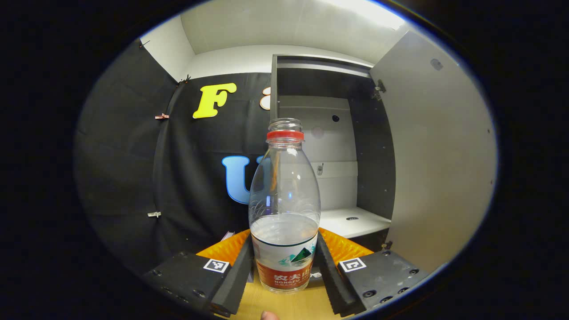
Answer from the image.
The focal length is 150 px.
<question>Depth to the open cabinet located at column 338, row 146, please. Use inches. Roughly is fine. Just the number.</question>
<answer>24</answer>
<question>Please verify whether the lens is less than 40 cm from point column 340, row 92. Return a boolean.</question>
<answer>false</answer>
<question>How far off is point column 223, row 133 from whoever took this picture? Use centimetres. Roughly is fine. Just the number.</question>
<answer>74</answer>
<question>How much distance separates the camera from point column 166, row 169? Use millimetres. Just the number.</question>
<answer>659</answer>
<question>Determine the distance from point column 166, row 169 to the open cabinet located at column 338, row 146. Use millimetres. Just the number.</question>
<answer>985</answer>
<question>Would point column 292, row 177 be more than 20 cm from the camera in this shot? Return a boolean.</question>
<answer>false</answer>
